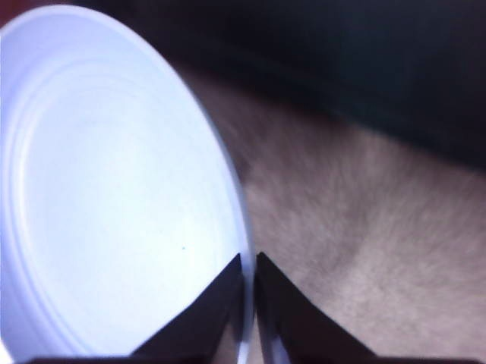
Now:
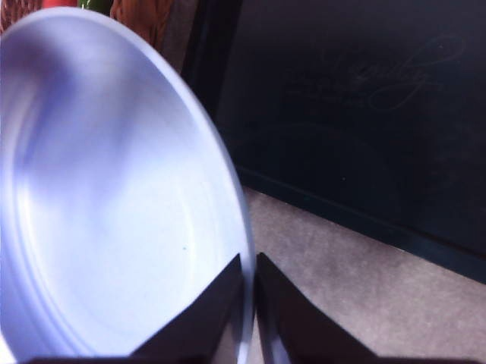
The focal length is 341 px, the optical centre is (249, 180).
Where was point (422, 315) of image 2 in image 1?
[384, 209]
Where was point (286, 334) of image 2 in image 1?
on the gripper
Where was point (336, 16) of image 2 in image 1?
out of view
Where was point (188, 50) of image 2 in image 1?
out of view
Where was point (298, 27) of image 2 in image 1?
out of view
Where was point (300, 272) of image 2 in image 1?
[247, 168]
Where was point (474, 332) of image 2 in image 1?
[440, 225]
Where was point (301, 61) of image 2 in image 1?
out of view
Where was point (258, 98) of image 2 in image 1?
out of view
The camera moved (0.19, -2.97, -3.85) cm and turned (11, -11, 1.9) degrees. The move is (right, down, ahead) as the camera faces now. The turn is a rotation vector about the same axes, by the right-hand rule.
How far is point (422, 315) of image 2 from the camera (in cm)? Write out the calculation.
In image 1: (384, 209)
Lens distortion: small
Without the rotation = (384, 209) rotated by (-11, 11, -1.9) degrees = (476, 278)
Parallax in x = 476 - 422 = 54 px
Pixels from centre = 476 - 249 = 227 px
Depth = (focal length × move right - pixels from centre × move ahead) / parallax = (341 × 0.19 - 227 × (-3.85)) / 54 = (64.79 - (-873.95)) / 54 = 938.74 / 54 = 17.4 cm
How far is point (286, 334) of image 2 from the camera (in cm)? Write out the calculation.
In image 1: it moves with the camera, so can't triangulate
Depth ≈ 7.2 cm
